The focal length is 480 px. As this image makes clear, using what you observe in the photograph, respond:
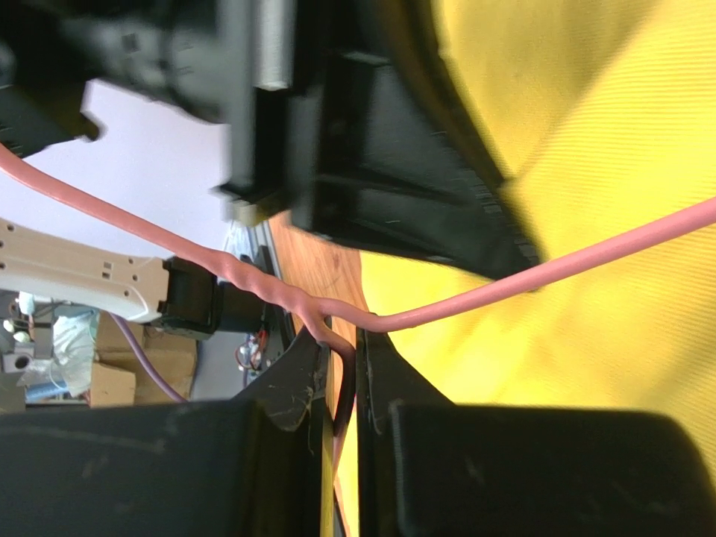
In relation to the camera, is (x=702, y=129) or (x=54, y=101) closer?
(x=702, y=129)

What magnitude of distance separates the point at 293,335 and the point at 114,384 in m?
0.56

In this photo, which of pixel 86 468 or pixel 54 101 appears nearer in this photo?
pixel 86 468

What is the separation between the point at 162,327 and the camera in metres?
0.55

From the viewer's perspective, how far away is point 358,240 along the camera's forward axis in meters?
0.17

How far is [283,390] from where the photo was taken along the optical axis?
0.277ft

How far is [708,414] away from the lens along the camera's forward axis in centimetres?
13.0

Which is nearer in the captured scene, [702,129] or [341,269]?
[702,129]

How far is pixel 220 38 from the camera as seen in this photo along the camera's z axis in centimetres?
15.3

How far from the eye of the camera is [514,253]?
157mm

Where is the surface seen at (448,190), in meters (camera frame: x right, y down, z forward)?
(0.029, -0.025, 0.156)

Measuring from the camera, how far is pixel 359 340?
0.12 meters

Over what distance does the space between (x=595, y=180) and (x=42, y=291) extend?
470mm

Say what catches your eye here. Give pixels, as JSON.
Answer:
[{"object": "pink wire hanger", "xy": [595, 252]}]

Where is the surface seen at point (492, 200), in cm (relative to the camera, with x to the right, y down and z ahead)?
(4.2, -2.1, 15.1)

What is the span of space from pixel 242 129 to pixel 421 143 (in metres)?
0.06

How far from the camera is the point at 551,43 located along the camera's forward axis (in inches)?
7.72
